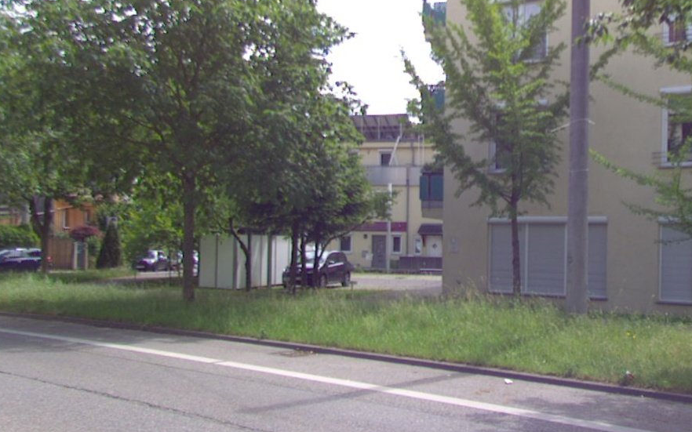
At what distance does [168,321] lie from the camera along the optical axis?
48.8 ft

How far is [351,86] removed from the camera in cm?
1631

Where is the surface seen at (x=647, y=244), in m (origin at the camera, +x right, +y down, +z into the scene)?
(7.41, 0.67, 18.41)

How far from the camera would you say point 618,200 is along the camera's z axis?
62.1 feet

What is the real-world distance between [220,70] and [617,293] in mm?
10753

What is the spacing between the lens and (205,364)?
10623 mm

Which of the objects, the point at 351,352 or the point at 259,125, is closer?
the point at 351,352

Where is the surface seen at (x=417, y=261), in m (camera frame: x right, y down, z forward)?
(4.58, 2.77, 49.20)

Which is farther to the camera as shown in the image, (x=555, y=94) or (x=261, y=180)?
(x=555, y=94)

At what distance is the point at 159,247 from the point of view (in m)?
29.3

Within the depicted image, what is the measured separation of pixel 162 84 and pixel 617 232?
36.9 ft

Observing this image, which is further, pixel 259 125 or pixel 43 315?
pixel 43 315

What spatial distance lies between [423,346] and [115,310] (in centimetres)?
831

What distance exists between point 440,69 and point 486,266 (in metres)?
6.02

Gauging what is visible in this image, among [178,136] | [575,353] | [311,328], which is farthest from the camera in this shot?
[178,136]

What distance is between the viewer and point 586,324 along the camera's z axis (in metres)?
10.8

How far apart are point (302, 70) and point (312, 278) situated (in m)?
15.5

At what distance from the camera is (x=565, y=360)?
9172 millimetres

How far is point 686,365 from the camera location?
27.5 feet

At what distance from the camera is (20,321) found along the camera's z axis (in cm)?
1736

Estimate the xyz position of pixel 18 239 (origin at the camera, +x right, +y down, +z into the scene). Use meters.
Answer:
(-17.81, 1.27, 46.33)

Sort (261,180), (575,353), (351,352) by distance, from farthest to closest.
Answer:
(261,180)
(351,352)
(575,353)

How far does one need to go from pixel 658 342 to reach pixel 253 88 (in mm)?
8822
